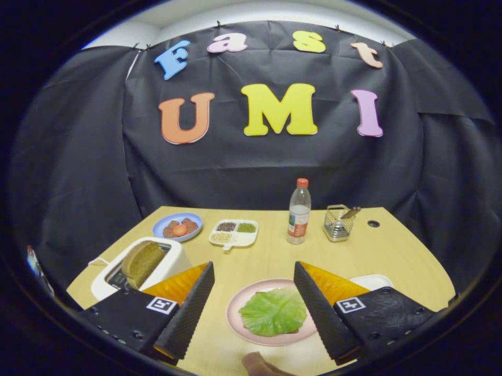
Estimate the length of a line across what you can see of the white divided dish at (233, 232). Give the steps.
True size ≈ 16.6 cm
Edge pixels: (209, 235), (257, 235)
Size in the image = 257 − 209 = 48 px
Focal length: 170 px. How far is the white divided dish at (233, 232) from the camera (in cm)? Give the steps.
Depth = focal length × true size ÷ size in the image = 170 × 16.6 ÷ 48 = 58.8 cm
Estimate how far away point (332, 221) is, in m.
0.508
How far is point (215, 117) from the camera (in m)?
0.748
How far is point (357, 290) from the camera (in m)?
0.078
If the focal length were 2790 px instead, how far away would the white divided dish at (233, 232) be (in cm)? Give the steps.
Depth = focal length × true size ÷ size in the image = 2790 × 16.6 ÷ 48 = 964.9 cm
